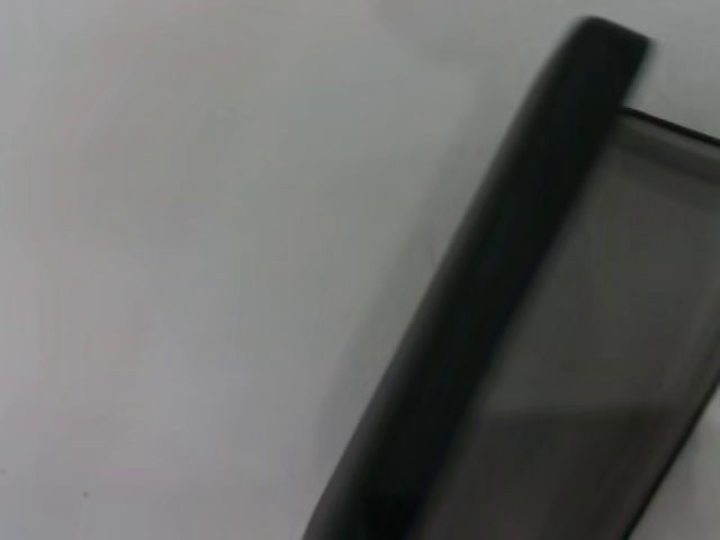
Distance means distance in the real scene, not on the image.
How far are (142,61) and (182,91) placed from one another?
0.094ft

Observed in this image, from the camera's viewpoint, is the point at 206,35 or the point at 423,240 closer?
the point at 423,240

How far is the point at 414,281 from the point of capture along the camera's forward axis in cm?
23.8

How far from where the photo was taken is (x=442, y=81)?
242 mm

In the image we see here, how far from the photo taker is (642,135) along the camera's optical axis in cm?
21.3

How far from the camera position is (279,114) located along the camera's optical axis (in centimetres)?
27.1

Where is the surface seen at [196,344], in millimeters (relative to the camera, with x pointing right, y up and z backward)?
(-63, -29, -276)

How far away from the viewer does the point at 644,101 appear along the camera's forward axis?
0.699 ft

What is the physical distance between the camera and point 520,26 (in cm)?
23.2

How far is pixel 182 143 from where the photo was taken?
0.953ft

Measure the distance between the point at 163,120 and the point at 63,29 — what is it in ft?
0.27

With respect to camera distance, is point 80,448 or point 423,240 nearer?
point 423,240

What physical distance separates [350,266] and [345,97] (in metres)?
0.06

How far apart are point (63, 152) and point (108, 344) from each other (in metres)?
0.09

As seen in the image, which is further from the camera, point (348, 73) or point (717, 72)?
point (348, 73)

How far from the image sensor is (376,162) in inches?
9.83

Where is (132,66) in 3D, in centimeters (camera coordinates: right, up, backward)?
(-9.8, 9.2, -30.7)

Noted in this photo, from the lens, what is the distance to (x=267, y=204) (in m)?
0.27

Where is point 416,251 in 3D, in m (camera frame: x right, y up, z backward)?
(0.023, 0.008, -0.239)

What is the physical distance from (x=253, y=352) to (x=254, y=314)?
15 mm

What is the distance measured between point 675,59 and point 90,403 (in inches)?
10.15
